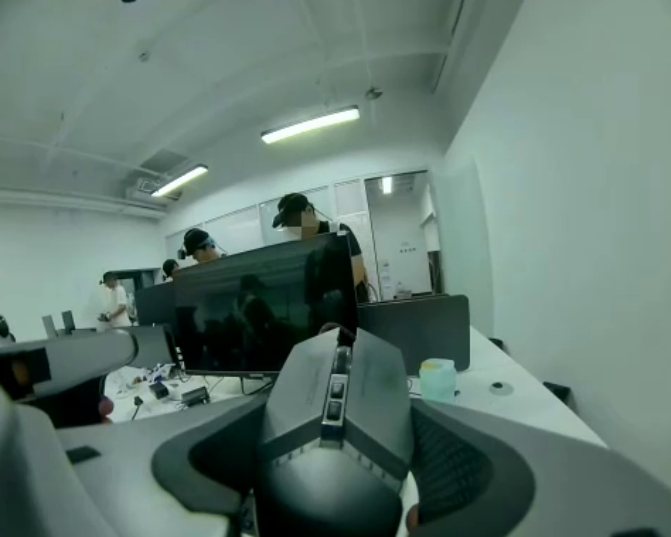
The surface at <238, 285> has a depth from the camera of 0.6 meters.
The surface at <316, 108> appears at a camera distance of 2.9 meters.
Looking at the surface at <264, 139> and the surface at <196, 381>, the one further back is the surface at <264, 139>.
